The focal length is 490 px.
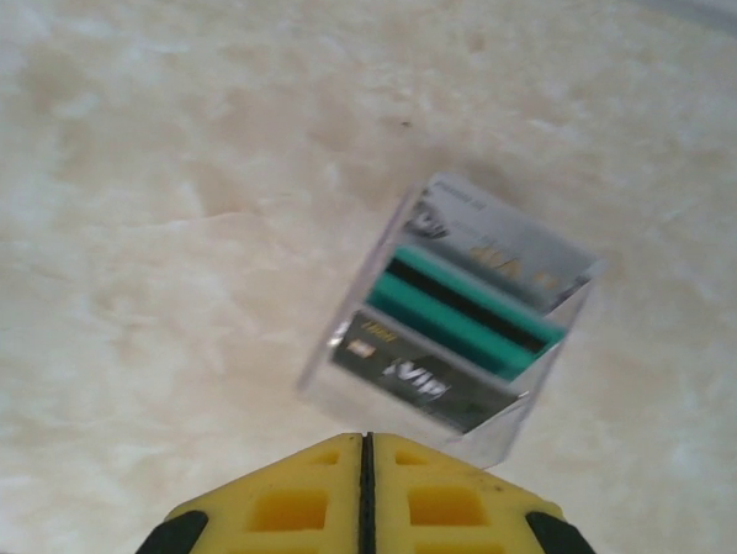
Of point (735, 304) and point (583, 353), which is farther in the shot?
point (735, 304)

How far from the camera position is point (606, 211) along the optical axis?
1.057 feet

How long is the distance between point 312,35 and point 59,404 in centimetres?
27.0

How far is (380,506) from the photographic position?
6.5 centimetres

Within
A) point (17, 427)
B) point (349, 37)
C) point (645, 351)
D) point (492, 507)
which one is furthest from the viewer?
point (349, 37)

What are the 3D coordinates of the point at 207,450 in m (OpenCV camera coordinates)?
(-0.085, 0.092, 0.254)

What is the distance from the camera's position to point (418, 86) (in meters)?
0.325

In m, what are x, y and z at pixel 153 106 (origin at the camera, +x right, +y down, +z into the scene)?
(-0.132, -0.105, 0.296)

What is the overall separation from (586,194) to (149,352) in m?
0.288

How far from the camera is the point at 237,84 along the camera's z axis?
0.307 metres

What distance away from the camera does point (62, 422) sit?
9.76 inches

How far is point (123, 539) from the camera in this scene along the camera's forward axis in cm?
23.9

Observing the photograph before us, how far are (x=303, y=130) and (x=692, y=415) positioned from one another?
0.980ft

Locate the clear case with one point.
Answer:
(459, 314)

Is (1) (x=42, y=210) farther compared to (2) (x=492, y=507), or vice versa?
(1) (x=42, y=210)

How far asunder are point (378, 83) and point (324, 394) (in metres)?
0.203

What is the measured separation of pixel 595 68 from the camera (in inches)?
13.75

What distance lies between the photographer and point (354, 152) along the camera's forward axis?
1.006 ft
